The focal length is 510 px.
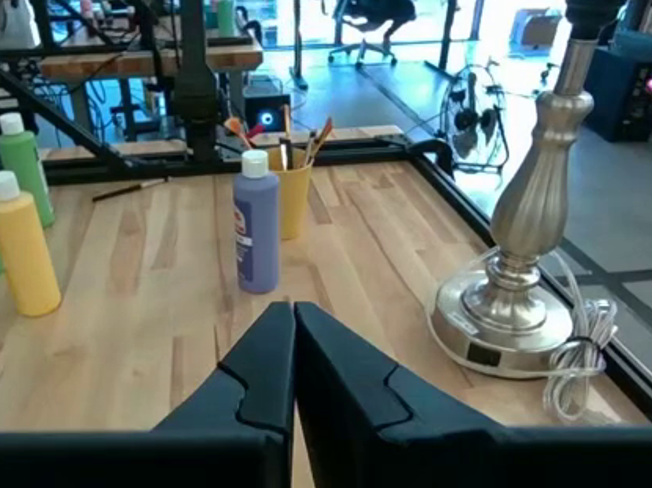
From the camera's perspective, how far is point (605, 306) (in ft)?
1.70

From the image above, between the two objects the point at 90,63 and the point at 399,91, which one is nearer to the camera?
the point at 90,63

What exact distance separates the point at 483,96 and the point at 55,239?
2.50 meters

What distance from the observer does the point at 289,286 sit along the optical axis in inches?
23.72

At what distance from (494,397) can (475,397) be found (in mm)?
16

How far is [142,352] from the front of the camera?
1.625ft

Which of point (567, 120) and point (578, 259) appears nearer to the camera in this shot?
point (567, 120)

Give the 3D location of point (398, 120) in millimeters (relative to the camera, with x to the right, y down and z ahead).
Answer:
(454, -806, 3418)

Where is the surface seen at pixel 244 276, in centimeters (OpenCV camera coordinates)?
(-9.5, 3.8, 58.4)

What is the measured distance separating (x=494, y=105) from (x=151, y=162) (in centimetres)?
224.7

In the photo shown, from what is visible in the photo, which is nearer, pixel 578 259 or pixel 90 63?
pixel 90 63

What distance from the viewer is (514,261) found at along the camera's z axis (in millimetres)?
488

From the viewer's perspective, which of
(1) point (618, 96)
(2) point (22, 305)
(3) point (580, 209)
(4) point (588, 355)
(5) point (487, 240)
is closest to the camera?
(4) point (588, 355)

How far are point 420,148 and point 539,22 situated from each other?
4070mm

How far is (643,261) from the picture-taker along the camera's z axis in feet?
7.36

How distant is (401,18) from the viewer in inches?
164.84

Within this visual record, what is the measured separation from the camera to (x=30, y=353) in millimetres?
482

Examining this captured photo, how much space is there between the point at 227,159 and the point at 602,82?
3.15 m

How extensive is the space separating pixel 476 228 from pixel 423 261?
0.11 metres

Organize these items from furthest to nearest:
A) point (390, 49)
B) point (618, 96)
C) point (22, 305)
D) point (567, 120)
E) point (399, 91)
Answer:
point (390, 49) > point (399, 91) > point (618, 96) > point (22, 305) > point (567, 120)

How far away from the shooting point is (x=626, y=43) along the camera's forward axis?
128.69 inches

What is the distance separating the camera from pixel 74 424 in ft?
1.36

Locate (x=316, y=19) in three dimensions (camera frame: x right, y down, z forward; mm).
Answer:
(-91, -1911, 4372)
